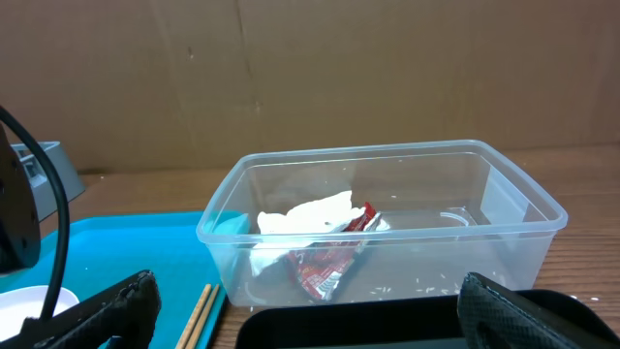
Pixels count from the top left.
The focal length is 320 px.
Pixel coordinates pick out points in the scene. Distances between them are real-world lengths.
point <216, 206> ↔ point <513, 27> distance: 0.530 meters.
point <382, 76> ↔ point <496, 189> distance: 0.286 meters.
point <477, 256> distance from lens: 0.272 meters.
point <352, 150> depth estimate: 0.411 meters.
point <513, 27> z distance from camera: 0.497 meters.
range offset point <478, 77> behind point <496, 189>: 0.184 meters.
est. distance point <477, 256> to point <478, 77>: 0.384 meters.
